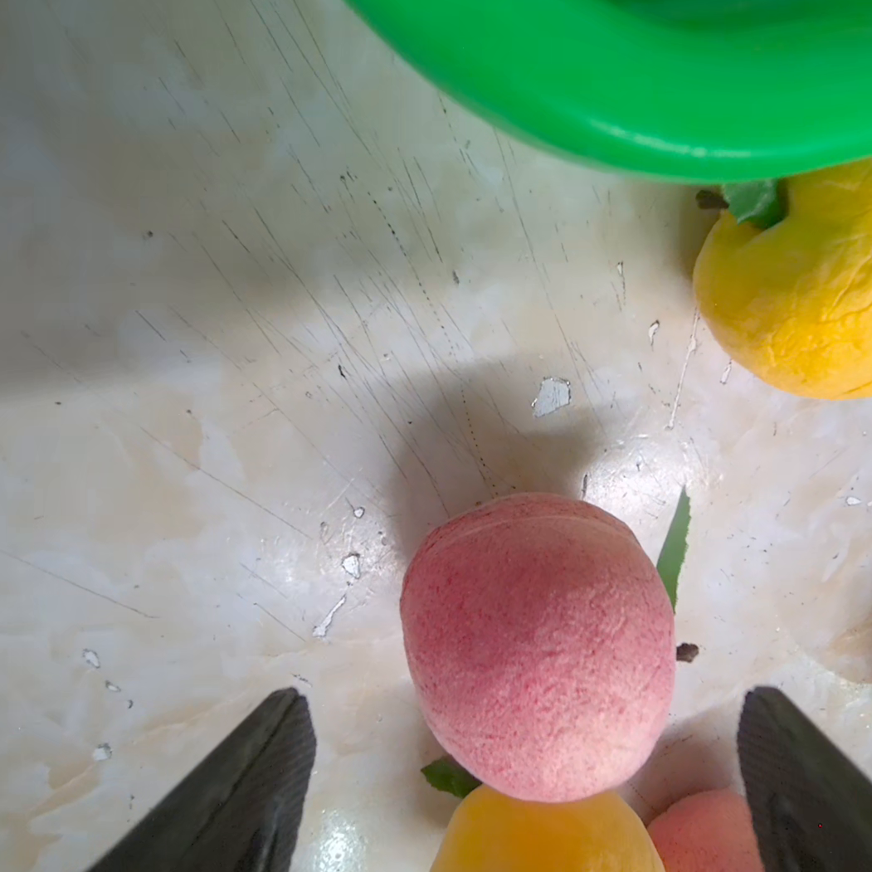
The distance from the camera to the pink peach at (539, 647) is 0.12 metres.
